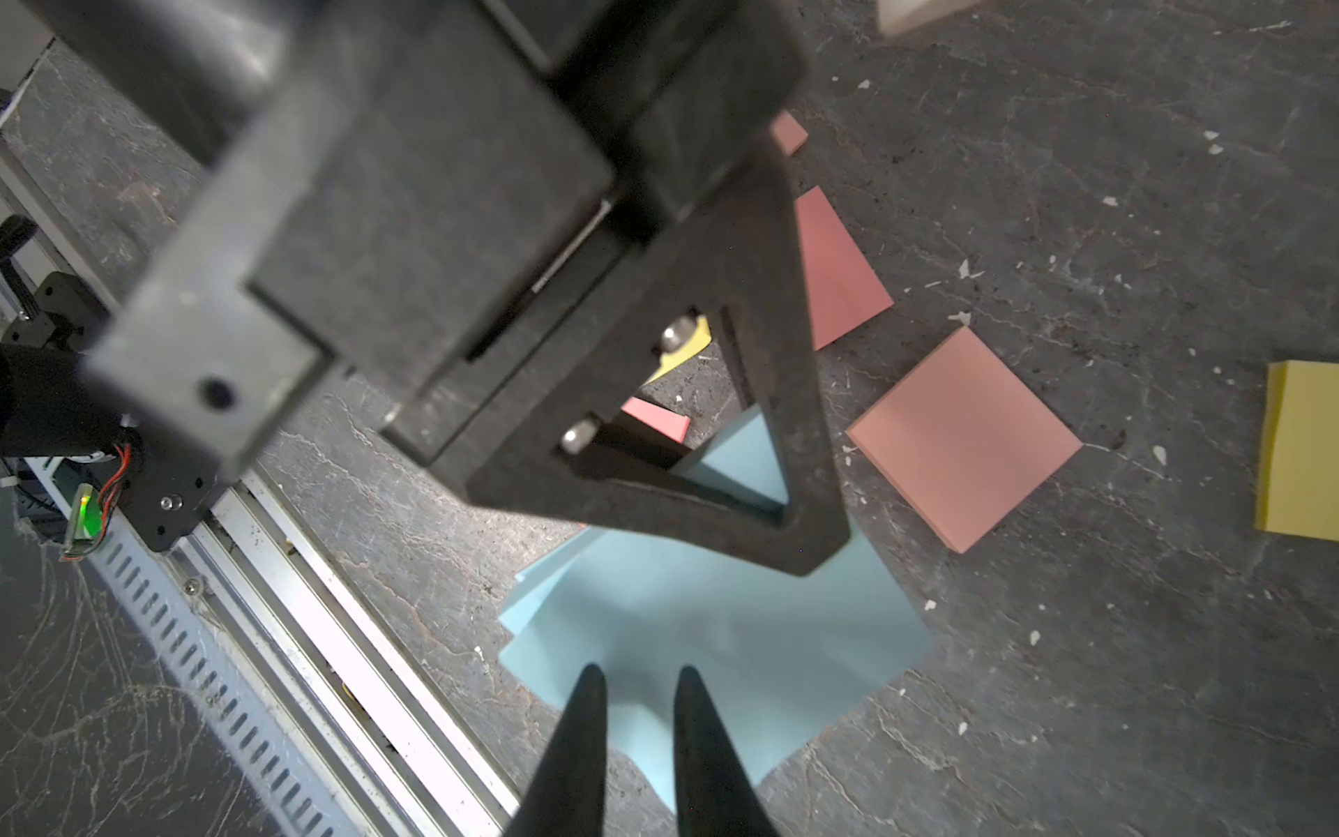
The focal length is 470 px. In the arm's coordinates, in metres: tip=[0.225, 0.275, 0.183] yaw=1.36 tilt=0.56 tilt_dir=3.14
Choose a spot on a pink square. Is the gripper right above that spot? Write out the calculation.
Pink square: pixel (964, 440)
Going straight down, the gripper lands at: (653, 666)
Gap right in the picture ≈ 0.144 m
Gap up in the picture ≈ 0.054 m
Picture right, in the arm's axes = (cos(yaw), sin(yaw)) = (cos(1.36), sin(1.36)) = (0.209, 0.978)
Picture up, in the arm's axes = (-sin(yaw), cos(yaw)) = (-0.978, 0.209)
Move = gap right × picture right + gap up × picture up = 0.144 × (0.209, 0.978) + 0.054 × (-0.978, 0.209) = (-0.023, 0.152) m
Goal = tip + move = (0.225, 0.275) + (-0.023, 0.152) = (0.202, 0.427) m
Length of the move = √((-0.023)² + 0.152²) = 0.154 m
Lined up (within 0.02 m)? 0.154 ≥ 0.02, so no
